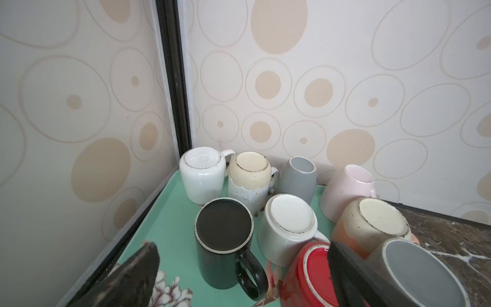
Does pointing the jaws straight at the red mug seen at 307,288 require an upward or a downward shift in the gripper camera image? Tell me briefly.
Down.
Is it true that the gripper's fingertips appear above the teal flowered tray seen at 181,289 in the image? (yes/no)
Yes.
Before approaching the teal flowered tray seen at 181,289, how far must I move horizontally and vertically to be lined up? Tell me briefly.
Correction is 8.8 centimetres to the left and 18.8 centimetres down.
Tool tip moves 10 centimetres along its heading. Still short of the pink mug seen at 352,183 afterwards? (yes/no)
yes
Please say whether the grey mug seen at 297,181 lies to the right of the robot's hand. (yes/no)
yes
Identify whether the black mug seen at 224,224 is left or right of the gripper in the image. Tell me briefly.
Left for the black mug seen at 224,224.
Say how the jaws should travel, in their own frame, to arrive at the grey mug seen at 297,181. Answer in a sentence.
The gripper should go 10.4 centimetres to the right, 10.0 centimetres down and 20.3 centimetres forward.
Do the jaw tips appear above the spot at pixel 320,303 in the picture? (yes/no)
Yes.
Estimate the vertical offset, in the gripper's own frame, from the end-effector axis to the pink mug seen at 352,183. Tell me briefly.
Shift 10.0 centimetres down.
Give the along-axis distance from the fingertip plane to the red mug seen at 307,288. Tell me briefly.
That'd be 4.7 centimetres.
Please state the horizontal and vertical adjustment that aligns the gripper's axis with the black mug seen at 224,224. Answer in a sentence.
Move the gripper 2.4 centimetres to the left and 9.3 centimetres down.
